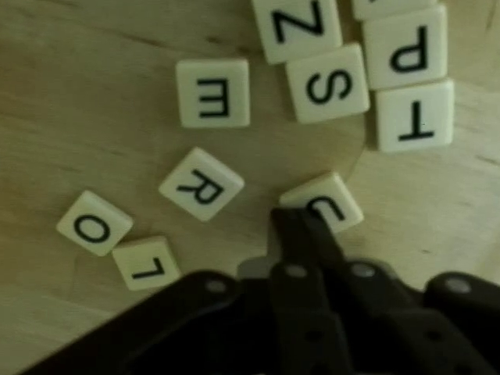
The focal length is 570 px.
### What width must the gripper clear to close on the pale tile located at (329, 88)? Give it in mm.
19 millimetres

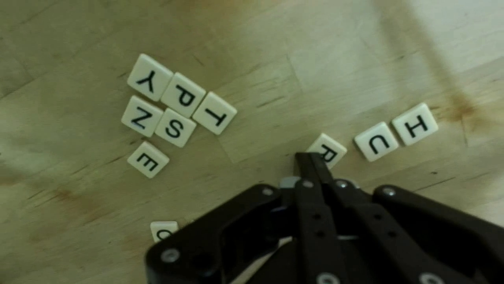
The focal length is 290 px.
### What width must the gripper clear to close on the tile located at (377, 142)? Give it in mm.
19 millimetres

